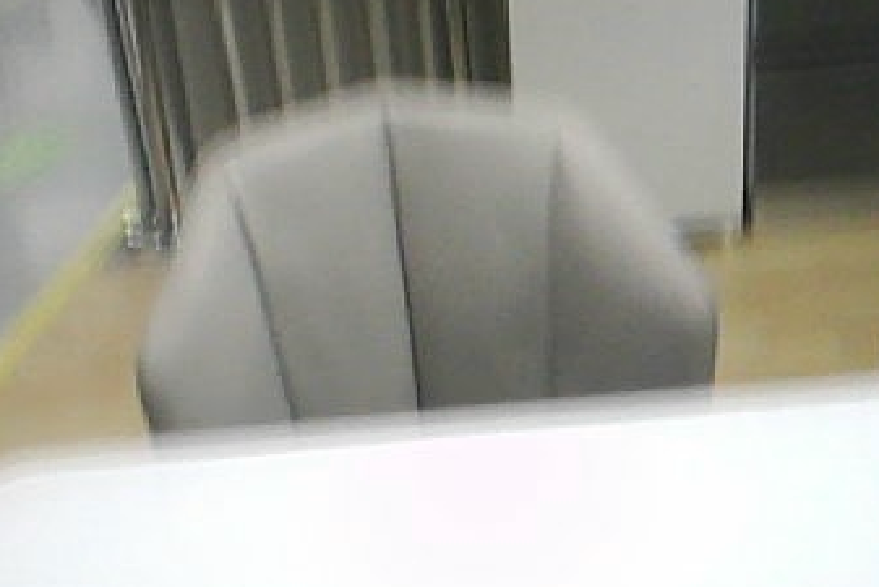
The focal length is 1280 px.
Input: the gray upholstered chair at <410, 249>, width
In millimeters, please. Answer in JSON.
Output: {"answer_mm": 299}
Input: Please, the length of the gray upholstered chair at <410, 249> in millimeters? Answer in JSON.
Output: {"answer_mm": 438}
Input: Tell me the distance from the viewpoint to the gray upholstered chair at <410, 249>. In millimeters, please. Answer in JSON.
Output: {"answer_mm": 1206}
